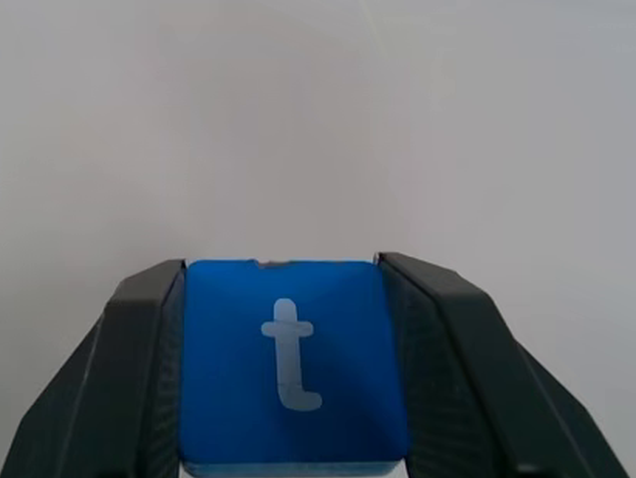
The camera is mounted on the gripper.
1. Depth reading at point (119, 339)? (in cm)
6.8 cm
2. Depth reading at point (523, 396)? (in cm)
6.5 cm
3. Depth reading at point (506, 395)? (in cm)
6.5 cm
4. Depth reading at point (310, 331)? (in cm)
9.5 cm
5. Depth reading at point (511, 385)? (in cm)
6.6 cm
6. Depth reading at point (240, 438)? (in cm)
8.2 cm
